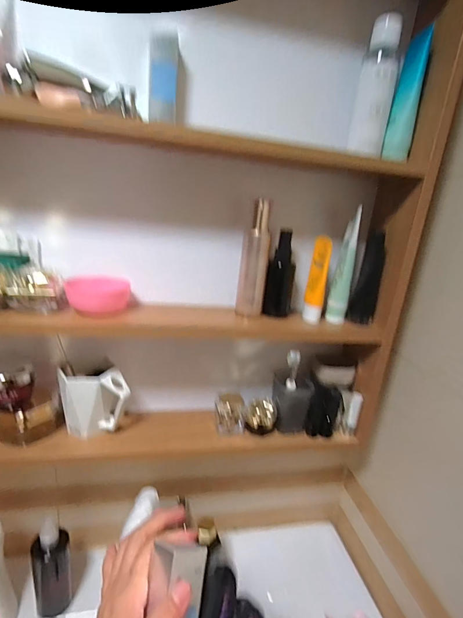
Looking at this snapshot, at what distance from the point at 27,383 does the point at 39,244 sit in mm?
195

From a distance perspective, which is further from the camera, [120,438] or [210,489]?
[210,489]

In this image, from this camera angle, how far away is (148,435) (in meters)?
0.552

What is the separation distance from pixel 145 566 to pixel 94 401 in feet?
0.847

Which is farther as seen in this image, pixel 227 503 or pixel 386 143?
pixel 227 503

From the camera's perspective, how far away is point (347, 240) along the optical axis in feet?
1.716

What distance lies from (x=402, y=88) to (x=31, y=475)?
838 millimetres

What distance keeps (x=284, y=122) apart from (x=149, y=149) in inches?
8.85

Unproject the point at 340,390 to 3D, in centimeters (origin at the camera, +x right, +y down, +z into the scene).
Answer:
(18.3, 13.7, 58.0)

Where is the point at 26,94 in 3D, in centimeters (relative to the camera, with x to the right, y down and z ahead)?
(-21.8, -22.8, 36.6)

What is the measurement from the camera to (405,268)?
49.5cm

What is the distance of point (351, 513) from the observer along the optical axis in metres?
0.733

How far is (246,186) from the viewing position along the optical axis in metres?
0.505

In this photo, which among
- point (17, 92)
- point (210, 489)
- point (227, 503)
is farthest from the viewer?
point (227, 503)

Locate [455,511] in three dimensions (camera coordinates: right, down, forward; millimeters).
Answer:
(320, 290, 491)

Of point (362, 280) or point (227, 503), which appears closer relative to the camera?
point (362, 280)

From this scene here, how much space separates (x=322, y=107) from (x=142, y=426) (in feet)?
1.847

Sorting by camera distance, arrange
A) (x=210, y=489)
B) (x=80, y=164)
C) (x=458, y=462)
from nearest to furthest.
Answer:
(x=80, y=164), (x=458, y=462), (x=210, y=489)

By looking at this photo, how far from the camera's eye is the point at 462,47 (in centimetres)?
41.6

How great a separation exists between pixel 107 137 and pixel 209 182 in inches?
5.60

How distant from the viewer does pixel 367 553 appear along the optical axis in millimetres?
681

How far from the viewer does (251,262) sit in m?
0.505

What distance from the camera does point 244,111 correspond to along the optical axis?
557mm
